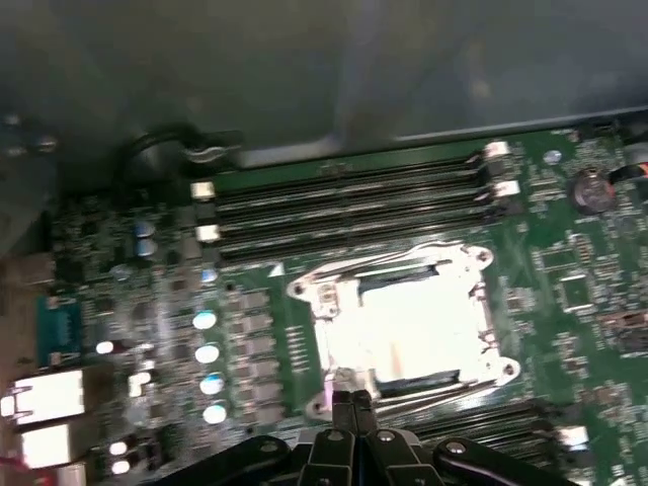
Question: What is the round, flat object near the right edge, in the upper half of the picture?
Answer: It looks like a coin cell battery on the circuit board.

Question: Compute the depth of the surface at <66, 181> in camera coordinates.
Answer: 181 mm.

Question: How far off is the surface at <363, 15> from whoever took this picture?
Answer: 119 mm.

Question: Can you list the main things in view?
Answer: Green circuit board, CPU socket, memory slots, coin battery, black gripper

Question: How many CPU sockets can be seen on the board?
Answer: There is one CPU socket in view.

Question: I need to know: is the cpu cover @ <405, 324> over 100 mm from the camera?
Answer: Yes.

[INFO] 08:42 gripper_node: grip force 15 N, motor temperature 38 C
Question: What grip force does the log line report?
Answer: 15 N

Question: depth from camera for the surface at <376, 237>
Answer: 200 mm.

